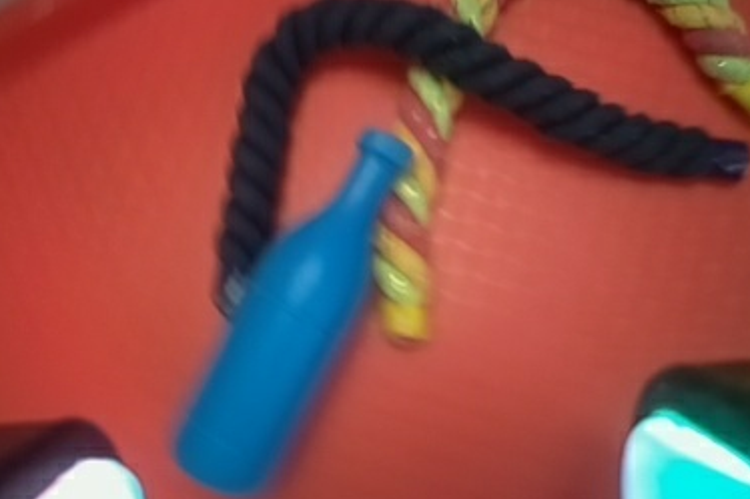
### I'd like to know the distance between the blue bottle located at (309, 287) and the red tray located at (1, 217). Report lengths in inches. A rough figure will do.
4

### What is the longest dimension of the blue bottle located at (309, 287), in inches? A rough figure will do.
4

### In terms of depth, which comes first from the camera: the red tray located at (1, 217) or the blue bottle located at (309, 287)?
blue bottle

### What gripper opening do I need for the blue bottle located at (309, 287), in inches? A rough figure will do.
1

